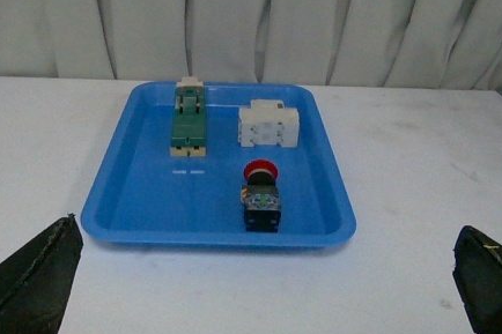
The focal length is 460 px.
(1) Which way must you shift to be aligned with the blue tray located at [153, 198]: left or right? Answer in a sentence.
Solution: With respect to the fingers, the blue tray located at [153, 198] is located on the left.
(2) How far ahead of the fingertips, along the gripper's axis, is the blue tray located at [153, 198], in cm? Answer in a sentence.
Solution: Looking down the gripper's axis, the fingertips are behind the blue tray located at [153, 198] by 32.3 cm.
